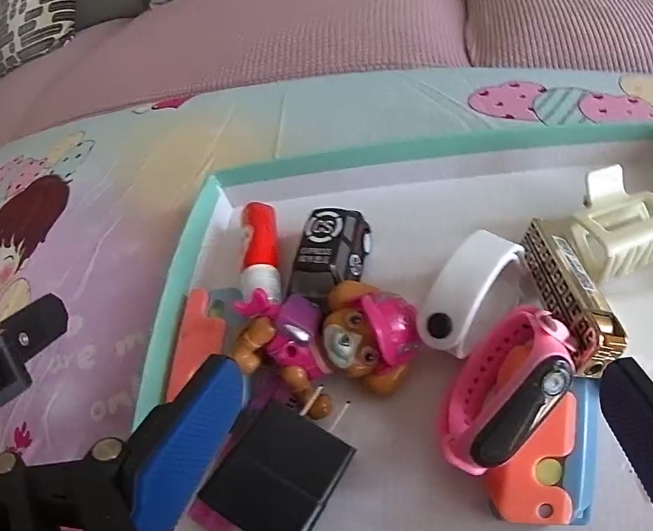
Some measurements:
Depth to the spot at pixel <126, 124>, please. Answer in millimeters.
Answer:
Approx. 410 millimeters.
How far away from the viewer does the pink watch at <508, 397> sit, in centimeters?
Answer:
Approx. 12.3 centimeters.
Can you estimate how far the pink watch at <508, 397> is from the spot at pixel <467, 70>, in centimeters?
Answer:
Approx. 29.5 centimeters.
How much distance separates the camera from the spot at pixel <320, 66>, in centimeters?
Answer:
Approx. 40.9 centimeters.
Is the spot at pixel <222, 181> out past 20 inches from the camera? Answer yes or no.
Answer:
No.
